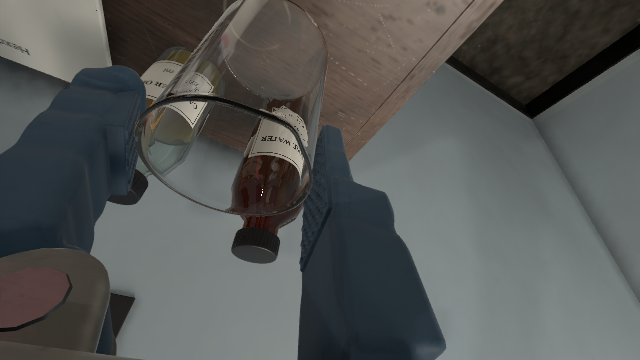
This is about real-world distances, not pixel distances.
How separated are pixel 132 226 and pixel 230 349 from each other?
0.465 feet

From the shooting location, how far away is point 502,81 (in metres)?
1.087

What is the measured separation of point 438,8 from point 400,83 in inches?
2.48

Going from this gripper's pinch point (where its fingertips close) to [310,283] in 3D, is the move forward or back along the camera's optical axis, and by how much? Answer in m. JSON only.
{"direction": "back", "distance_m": 0.063}

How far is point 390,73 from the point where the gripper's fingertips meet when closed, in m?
0.140

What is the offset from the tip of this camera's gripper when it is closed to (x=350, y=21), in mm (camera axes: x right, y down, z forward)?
(28, -106, 65)

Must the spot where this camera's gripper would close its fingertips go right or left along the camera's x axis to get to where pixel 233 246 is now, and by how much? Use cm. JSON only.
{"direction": "left", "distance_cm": 5.6}

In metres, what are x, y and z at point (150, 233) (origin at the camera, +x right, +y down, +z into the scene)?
(-0.158, 0.050, 0.253)

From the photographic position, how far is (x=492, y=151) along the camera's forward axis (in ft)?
2.443

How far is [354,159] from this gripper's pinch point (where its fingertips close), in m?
0.312

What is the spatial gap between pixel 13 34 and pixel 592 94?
1.415m

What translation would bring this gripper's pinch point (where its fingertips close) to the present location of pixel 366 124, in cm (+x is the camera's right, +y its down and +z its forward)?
(5.3, -4.3, 14.2)

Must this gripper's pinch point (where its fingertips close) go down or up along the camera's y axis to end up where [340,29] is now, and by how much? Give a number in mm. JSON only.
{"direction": "up", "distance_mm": 103}

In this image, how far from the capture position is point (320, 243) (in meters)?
0.082

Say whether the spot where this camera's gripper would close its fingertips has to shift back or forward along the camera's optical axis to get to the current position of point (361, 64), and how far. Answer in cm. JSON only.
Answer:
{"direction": "forward", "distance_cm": 9.1}

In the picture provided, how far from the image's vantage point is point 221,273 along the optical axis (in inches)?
10.40

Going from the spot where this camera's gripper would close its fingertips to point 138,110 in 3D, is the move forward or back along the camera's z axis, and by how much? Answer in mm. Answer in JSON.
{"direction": "back", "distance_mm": 37}

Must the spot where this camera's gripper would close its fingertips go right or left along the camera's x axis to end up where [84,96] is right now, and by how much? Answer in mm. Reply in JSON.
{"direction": "left", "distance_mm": 70}

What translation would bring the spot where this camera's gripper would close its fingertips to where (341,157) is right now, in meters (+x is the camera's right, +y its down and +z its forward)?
(0.013, 0.007, -0.036)

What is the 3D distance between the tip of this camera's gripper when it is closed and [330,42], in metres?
0.126
